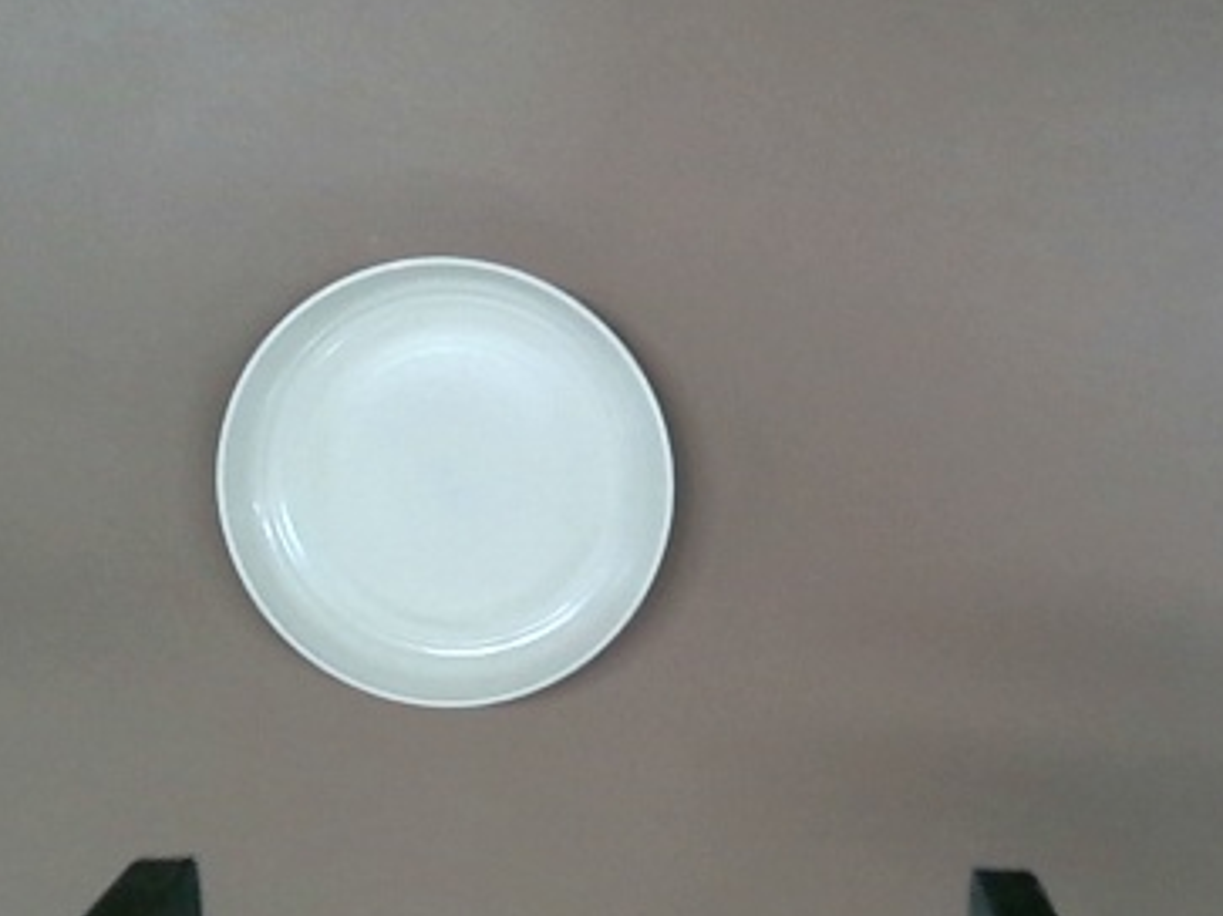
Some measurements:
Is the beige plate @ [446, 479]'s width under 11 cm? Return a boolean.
false
